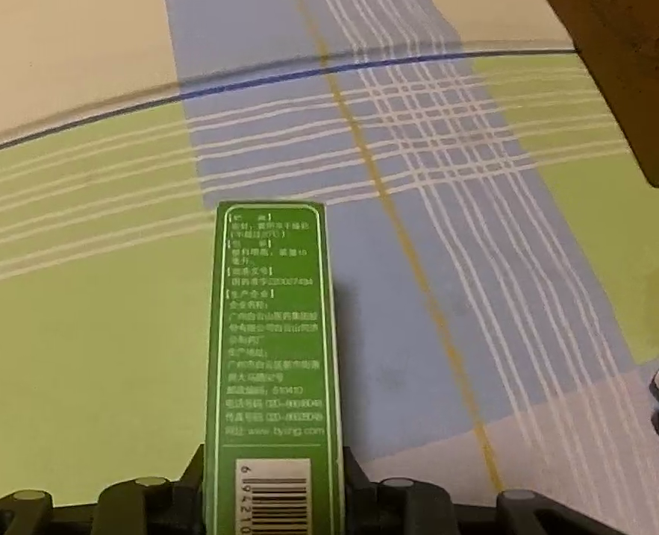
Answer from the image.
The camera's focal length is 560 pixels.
Along the viewing direction, how far away is the spot at (172, 276)? -> 0.202 m
How far does the spot at (384, 302) lie from the point of view of this shot? -> 0.204 m
From the camera's viewpoint, is the spot at (131, 90) closer in than the spot at (89, 250)? Yes or no? -> No
Would you say the spot at (316, 211) or the spot at (101, 149) is farther from the camera? -> The spot at (101, 149)
distance from the spot at (89, 250) to the spot at (172, 276)? -> 0.037 m
How far away from the viewer does the spot at (283, 263) sit? -> 0.138 m
What's the spatial distance between the spot at (101, 149) and the spot at (283, 263)? -> 0.136 m
